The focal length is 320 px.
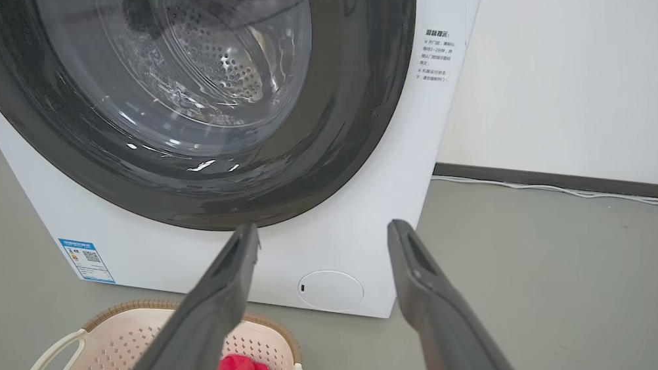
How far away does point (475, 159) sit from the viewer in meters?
1.094

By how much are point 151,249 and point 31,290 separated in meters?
0.337

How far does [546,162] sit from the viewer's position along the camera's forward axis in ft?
3.593

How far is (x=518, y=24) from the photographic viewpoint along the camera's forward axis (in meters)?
0.868

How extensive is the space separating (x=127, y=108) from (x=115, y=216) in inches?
7.83

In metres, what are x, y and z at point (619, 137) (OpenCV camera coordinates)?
(0.906, -0.148, 1.022)

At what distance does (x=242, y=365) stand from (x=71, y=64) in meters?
0.455

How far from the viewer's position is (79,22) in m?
0.376

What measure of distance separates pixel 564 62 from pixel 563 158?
1.066ft

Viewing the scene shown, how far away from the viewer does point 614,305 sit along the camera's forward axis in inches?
25.82

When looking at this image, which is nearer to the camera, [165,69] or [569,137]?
[165,69]

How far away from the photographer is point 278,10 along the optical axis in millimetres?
359

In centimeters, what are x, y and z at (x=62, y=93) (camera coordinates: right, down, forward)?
(-33.7, -11.6, 39.7)

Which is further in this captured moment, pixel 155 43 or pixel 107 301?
pixel 107 301

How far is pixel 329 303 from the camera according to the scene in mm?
598

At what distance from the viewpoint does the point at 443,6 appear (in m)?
0.323

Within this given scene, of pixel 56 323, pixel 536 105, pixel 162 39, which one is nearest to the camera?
pixel 162 39

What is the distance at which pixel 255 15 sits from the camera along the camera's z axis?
371 millimetres

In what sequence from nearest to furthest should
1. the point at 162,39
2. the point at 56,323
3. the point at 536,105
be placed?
the point at 162,39 → the point at 56,323 → the point at 536,105

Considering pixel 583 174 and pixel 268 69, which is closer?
pixel 268 69

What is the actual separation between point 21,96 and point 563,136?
1297mm

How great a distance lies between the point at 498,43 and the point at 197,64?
0.822 m

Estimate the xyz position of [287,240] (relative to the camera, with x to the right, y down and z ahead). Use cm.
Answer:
(-6.7, 8.9, 51.4)
